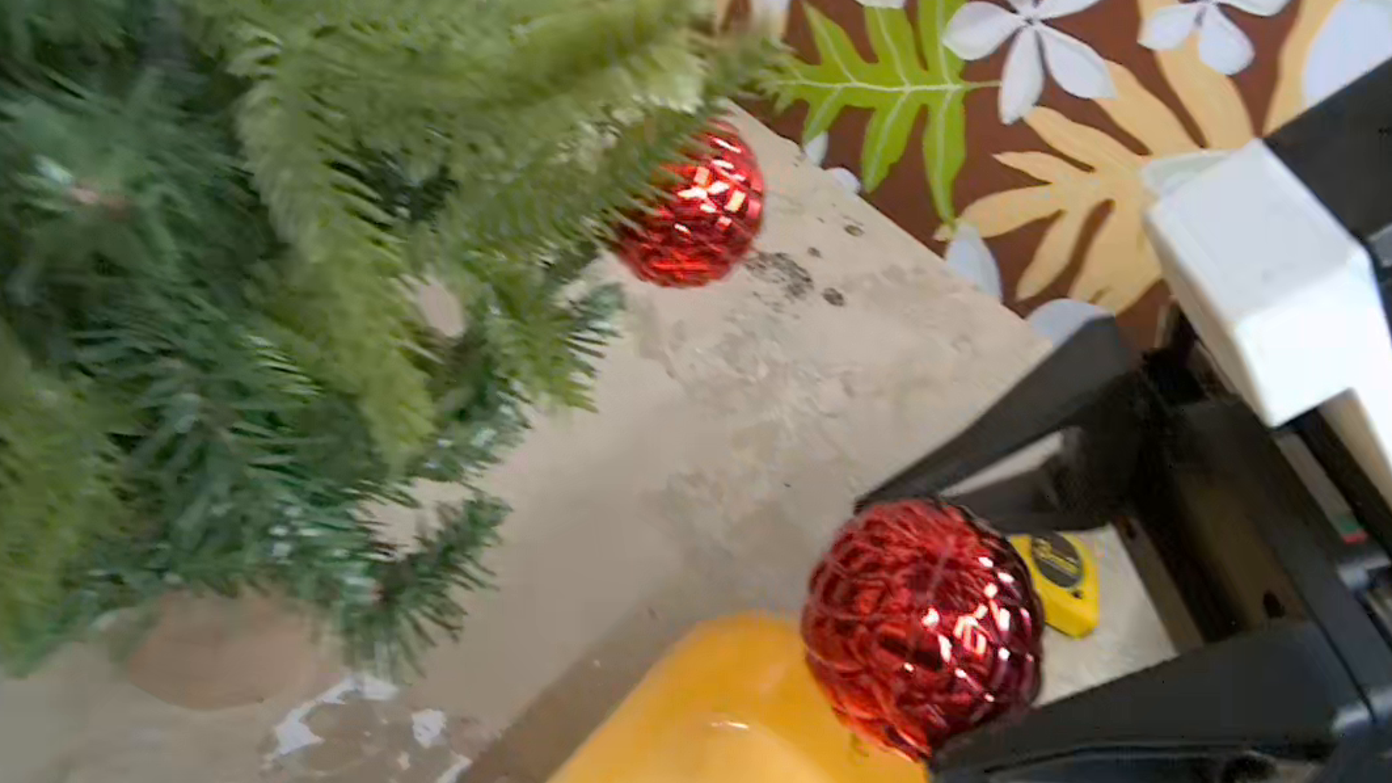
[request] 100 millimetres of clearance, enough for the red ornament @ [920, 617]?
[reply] Yep
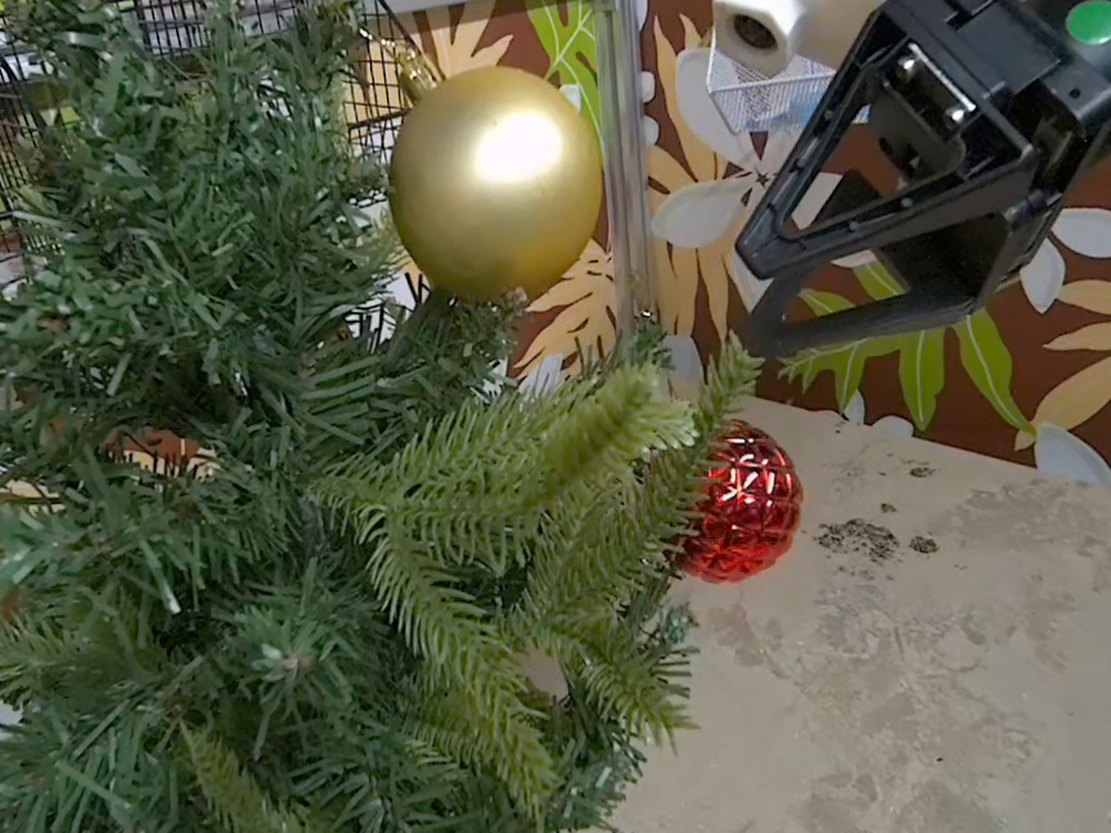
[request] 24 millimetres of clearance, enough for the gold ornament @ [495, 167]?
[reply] Nope
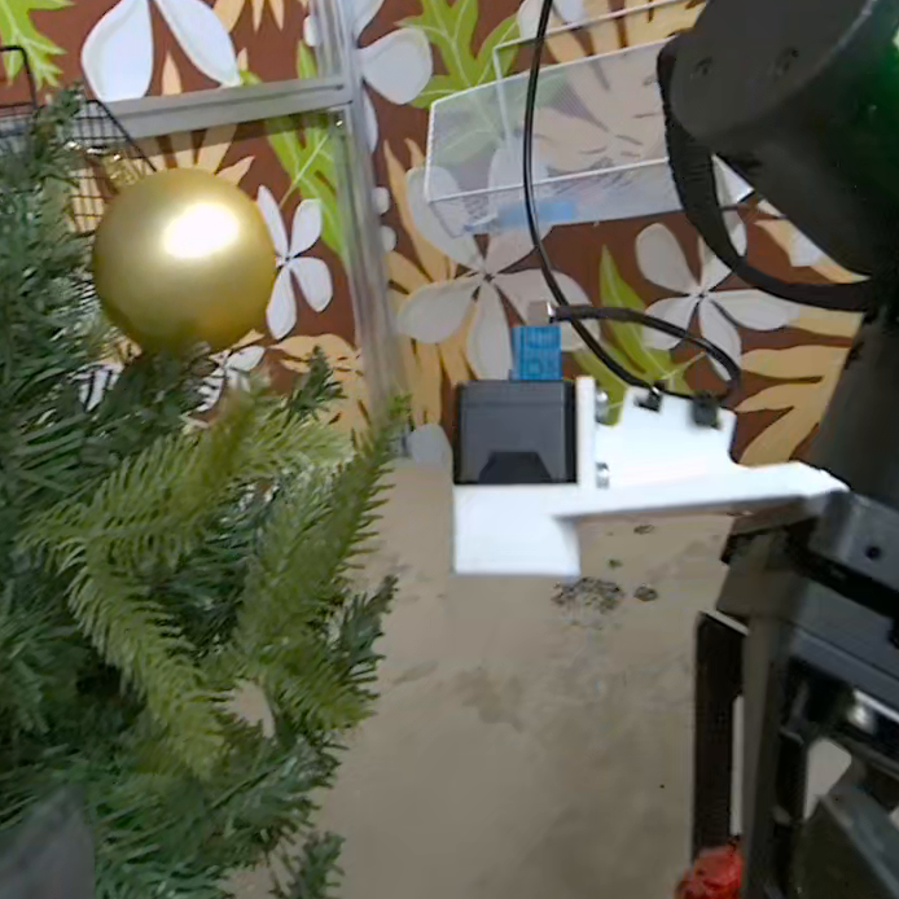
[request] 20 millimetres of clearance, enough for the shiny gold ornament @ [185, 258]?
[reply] Nope
